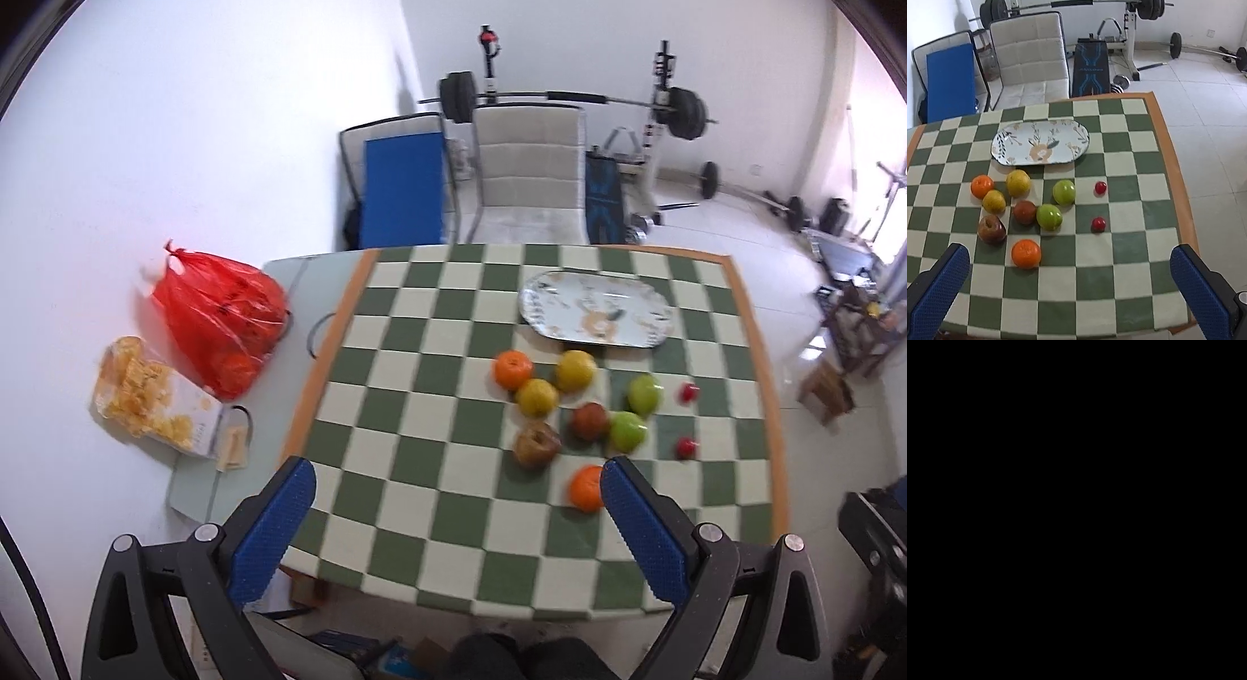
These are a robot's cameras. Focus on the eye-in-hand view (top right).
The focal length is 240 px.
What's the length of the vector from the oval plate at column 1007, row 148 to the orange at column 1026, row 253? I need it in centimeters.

It's about 32.2 cm.

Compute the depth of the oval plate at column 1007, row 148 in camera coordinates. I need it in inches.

Around 26.6 in.

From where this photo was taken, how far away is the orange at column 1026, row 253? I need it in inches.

Roughly 18.6 in.

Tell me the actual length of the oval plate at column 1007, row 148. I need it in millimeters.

It comes to about 278 mm.

